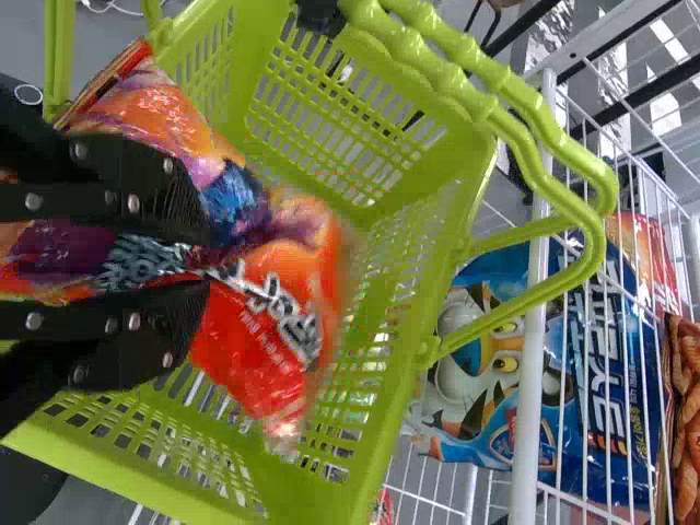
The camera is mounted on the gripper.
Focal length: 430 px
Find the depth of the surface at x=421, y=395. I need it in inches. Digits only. 17.8
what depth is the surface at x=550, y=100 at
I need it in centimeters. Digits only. 35.8
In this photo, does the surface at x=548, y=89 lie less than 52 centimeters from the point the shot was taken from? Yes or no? Yes.
